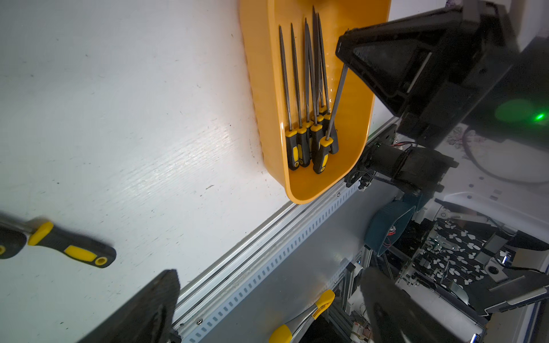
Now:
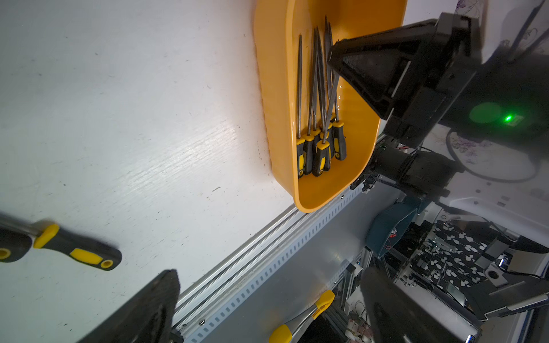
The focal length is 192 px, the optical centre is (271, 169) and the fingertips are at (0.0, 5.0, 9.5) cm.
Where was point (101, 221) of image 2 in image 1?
[94, 219]
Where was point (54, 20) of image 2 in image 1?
[46, 22]
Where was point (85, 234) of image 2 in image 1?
[79, 232]
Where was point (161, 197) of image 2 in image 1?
[154, 195]
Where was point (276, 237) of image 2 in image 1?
[272, 235]
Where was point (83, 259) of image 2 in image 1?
[77, 256]
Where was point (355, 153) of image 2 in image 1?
[348, 146]
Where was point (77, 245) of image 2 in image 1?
[72, 242]
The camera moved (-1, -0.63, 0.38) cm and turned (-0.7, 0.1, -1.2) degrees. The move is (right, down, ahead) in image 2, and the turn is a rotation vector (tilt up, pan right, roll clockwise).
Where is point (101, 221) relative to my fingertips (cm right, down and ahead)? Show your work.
Same point in image 1: (94, 219)
Lens distortion: small
With the camera's turn undone = (94, 219) rotated by (0.7, -0.1, 1.2) degrees = (93, 213)
Disparity in x = 93 - 101 = -8 px, too small to triangulate
Estimated depth: about 16.9 cm
Right of the camera: about -15.0 cm
Down from the camera: about 4.3 cm
From the fingertips = (right, down, depth) - fingertips = (-15.0, 4.3, 16.9) - (0.0, 5.0, 9.5) = (-15.0, -0.7, 7.4) cm
Would the fingertips close on that exact spot? no
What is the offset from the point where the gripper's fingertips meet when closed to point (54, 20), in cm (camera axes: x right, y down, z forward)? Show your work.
Same point in image 1: (46, 22)
Lens distortion: small
With the camera's turn undone = (46, 22) rotated by (0.7, -0.1, 1.2) degrees = (46, 13)
Disparity in x = 46 - 54 = -8 px, too small to triangulate
Estimated depth: about 11.2 cm
Right of the camera: about -12.7 cm
Down from the camera: about -8.1 cm
From the fingertips = (right, down, depth) - fingertips = (-12.7, -8.1, 11.2) - (0.0, 5.0, 9.5) = (-12.7, -13.1, 1.7) cm
Would the fingertips close on that exact spot? no
